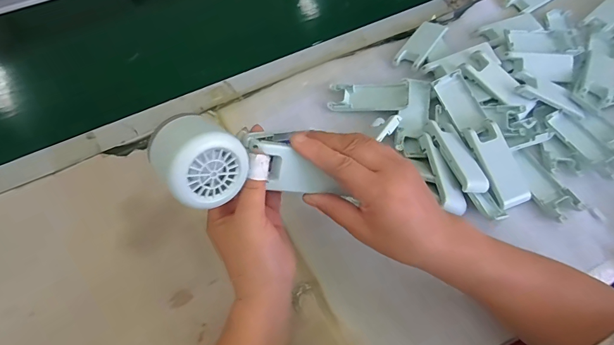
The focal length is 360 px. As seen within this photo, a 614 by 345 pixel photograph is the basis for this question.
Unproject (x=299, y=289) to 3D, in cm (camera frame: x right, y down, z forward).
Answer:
(-0.8, 12.2, 37.4)

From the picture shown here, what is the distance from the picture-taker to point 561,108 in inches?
17.69

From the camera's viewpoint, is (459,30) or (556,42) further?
(459,30)

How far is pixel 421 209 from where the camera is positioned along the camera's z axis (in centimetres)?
27.0

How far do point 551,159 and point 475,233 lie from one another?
0.214m

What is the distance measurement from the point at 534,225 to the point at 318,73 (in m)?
0.327

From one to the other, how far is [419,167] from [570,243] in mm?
180

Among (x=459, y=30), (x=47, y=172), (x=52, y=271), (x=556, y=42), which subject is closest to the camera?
(x=52, y=271)

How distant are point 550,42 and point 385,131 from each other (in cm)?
28.7

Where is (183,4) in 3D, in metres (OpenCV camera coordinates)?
(-0.262, -0.358, 0.767)

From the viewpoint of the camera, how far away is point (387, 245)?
0.280 meters

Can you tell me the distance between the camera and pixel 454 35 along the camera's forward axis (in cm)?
55.5

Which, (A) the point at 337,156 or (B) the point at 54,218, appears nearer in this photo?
(A) the point at 337,156

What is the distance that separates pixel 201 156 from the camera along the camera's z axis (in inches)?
9.32

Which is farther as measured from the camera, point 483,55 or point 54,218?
point 483,55

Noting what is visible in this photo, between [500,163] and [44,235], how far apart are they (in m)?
0.520

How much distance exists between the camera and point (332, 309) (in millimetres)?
366

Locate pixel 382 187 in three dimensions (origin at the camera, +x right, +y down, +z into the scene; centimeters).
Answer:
(5.4, 1.1, 25.7)

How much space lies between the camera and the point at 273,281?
0.905ft

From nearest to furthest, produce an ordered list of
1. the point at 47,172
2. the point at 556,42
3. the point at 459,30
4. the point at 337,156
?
the point at 337,156, the point at 47,172, the point at 556,42, the point at 459,30

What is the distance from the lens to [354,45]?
1.743 ft

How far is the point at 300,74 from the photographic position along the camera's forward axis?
0.511 m

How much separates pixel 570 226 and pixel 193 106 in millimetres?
479
